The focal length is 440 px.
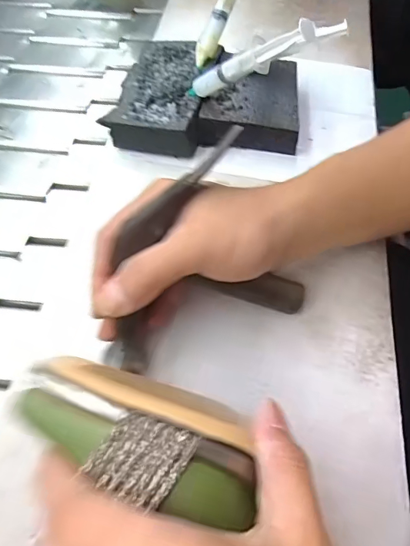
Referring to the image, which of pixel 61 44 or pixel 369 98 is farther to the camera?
pixel 61 44

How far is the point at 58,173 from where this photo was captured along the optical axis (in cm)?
47.6

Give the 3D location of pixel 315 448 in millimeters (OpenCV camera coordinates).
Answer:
(69, 104, 281)

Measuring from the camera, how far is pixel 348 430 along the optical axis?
0.28m

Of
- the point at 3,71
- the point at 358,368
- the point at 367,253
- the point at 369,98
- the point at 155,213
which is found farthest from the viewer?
the point at 3,71

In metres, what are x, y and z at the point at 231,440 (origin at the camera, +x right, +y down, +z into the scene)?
(0.013, 0.067, 0.195)

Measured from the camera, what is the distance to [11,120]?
520 millimetres

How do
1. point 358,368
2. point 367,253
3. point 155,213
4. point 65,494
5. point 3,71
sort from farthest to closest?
1. point 3,71
2. point 367,253
3. point 358,368
4. point 155,213
5. point 65,494

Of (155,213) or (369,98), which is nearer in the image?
(155,213)

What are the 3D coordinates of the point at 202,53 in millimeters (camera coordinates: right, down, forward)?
(-2, -209, 394)

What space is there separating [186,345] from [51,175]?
0.889 ft

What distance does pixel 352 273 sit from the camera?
0.32 metres

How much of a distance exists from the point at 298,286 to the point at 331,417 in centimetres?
8.4

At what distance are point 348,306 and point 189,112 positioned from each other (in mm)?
210

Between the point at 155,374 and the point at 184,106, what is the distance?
22.6 centimetres

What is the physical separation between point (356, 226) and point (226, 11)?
252 millimetres

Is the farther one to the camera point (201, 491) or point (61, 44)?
point (61, 44)

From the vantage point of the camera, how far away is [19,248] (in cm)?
43.9

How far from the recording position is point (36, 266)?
0.42 m

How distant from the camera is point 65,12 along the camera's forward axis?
623 millimetres

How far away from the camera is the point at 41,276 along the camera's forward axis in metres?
0.42

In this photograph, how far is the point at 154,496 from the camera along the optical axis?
18.1 cm

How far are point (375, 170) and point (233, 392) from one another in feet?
0.56
